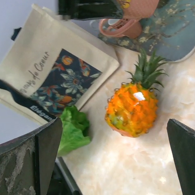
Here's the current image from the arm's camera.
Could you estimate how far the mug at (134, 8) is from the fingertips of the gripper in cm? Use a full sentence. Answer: The distance from the fingertips to the mug at (134, 8) is 21.4 cm.
